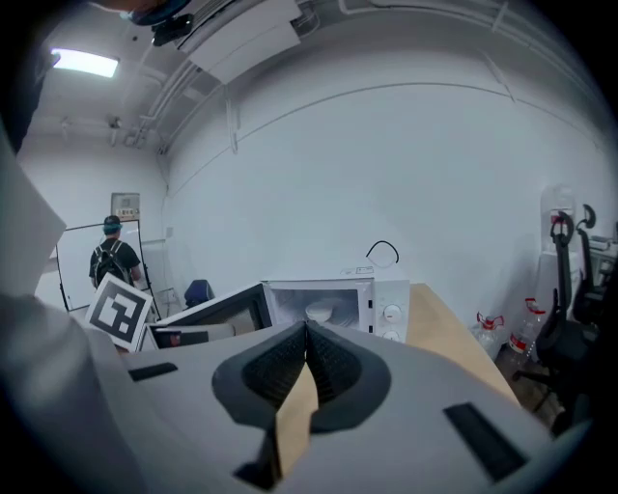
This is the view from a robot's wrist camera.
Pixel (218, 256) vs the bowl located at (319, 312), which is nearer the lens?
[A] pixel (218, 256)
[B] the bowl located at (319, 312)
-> [B] the bowl located at (319, 312)
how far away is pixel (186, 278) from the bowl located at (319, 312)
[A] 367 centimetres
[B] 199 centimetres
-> [B] 199 centimetres
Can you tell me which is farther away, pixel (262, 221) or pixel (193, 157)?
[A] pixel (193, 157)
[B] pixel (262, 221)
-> [A] pixel (193, 157)
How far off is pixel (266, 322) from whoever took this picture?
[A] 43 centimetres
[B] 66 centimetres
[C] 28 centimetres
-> [A] 43 centimetres
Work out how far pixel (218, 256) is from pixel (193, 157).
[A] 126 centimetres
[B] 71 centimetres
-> [A] 126 centimetres
